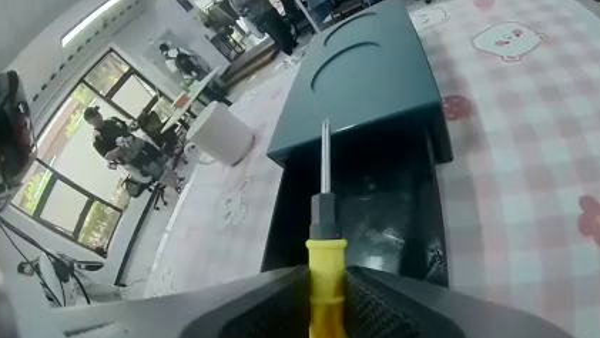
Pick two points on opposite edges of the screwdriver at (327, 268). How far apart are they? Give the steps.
Actual size ~ 1.7 cm
Endpoints: (309, 268), (345, 268)
Size in pixels = 345 - 309 = 36 px
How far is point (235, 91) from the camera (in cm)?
398.0
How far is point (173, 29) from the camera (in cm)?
386.2
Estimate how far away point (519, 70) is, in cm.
16.3
